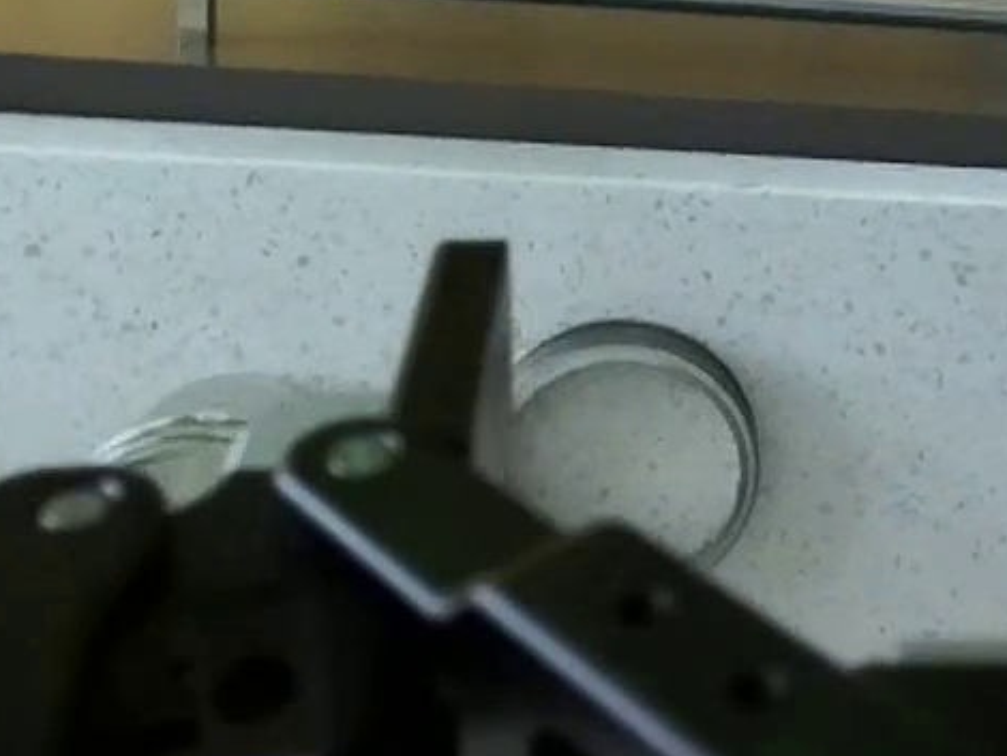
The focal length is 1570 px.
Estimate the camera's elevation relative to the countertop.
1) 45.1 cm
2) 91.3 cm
1
